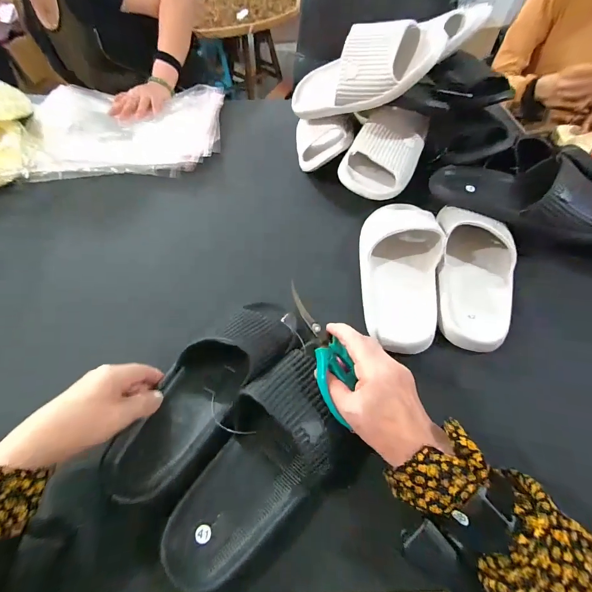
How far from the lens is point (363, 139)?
0.54 m

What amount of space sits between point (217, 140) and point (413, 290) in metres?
0.55

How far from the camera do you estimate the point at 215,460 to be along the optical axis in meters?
0.32

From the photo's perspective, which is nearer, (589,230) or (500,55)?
(589,230)

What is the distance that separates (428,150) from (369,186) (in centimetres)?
18.9

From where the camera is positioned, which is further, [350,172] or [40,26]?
[40,26]

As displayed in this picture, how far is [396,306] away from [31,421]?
0.41 metres

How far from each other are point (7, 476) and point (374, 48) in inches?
24.58

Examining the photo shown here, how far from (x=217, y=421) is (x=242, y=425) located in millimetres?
25

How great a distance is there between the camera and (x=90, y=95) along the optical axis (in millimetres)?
824

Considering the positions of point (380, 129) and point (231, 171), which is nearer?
point (380, 129)

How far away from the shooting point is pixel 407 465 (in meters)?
0.28

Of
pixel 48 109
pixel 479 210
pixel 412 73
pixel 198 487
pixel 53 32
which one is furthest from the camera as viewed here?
pixel 53 32

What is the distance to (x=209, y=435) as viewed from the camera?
326 mm

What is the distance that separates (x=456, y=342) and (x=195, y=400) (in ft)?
1.03

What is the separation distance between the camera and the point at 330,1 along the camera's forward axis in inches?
47.79

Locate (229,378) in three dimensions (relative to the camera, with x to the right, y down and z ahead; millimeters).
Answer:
(-73, 91, 367)

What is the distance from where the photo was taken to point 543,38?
0.91m

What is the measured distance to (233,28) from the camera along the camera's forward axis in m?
2.18

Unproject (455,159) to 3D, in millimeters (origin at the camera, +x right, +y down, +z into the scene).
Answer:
(267, -229, 556)

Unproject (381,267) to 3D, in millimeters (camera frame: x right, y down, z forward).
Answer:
(127, -43, 496)

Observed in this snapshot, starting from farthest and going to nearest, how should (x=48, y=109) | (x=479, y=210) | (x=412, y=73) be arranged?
(x=48, y=109)
(x=479, y=210)
(x=412, y=73)

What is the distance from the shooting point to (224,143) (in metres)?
0.71
